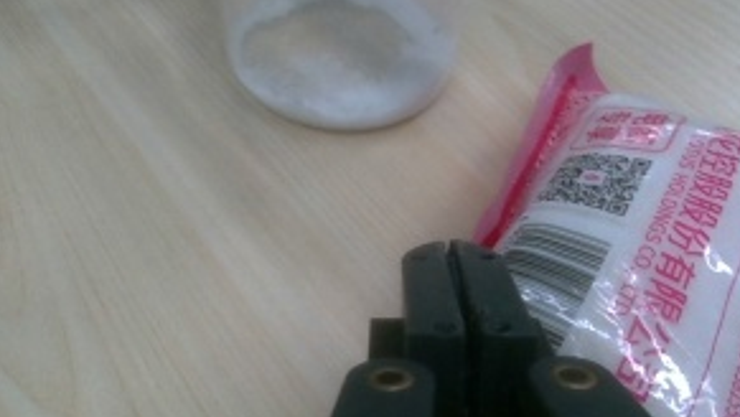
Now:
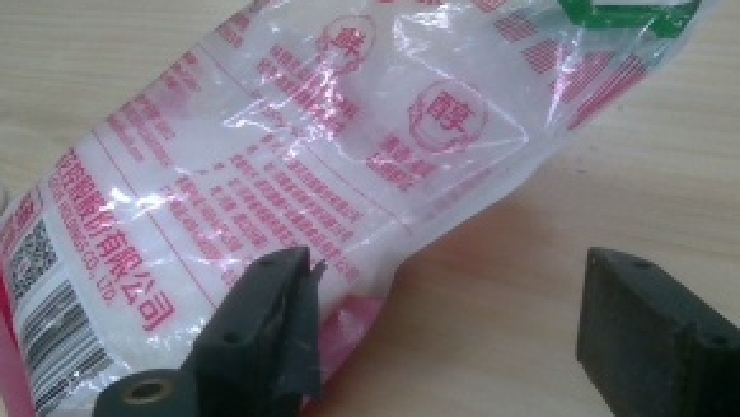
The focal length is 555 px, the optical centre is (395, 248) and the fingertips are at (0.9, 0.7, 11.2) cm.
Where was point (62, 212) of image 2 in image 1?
[674, 181]
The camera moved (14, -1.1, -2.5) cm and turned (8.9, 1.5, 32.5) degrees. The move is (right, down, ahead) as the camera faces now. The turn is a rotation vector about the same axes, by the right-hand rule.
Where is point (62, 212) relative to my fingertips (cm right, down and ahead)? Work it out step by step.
Match in image 1: (674, 181)
Lens distortion: small
Without the rotation = (674, 181) rotated by (-8.9, -1.5, -32.5) degrees = (597, 133)
Parallax in x = 597 − 62 = 535 px
Pixels from centre = 597 − 395 = 202 px
Depth = (focal length × move right − pixels from centre × move ahead) ÷ parallax = (555 × 14 − 202 × (-2.5)) ÷ 535 = (7770 − (-505)) ÷ 535 = 8275 ÷ 535 = 15.5 cm
Right of the camera = (x − centre x) × depth ÷ focal length = (62 − 395) × 15.5 ÷ 555 = -9.3 cm
Down from the camera = (y − centre y) × depth ÷ focal length = (212 − 248) × 15.5 ÷ 555 = -1.0 cm
From the fingertips = (right, down, depth) − fingertips = (-9.3, -1.0, 15.5) − (0.9, 0.7, 11.2) = (-10.2, -1.7, 4.3) cm
Between the fingers? no
